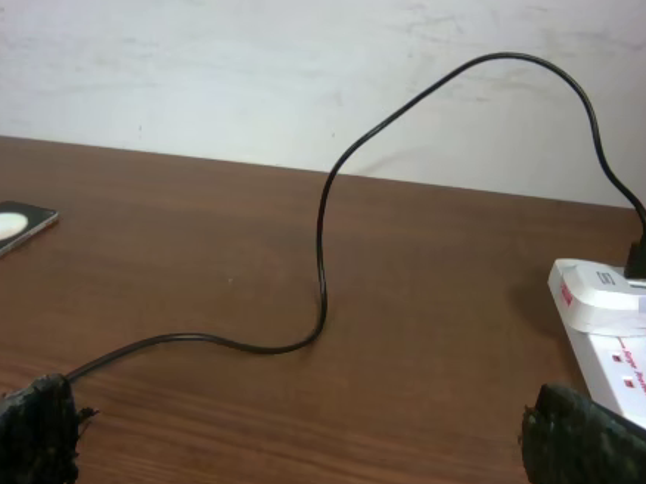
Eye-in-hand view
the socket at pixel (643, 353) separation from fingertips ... 32.2 cm
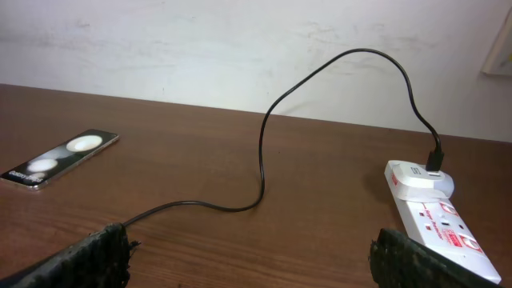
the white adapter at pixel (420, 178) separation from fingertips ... 31.3 cm
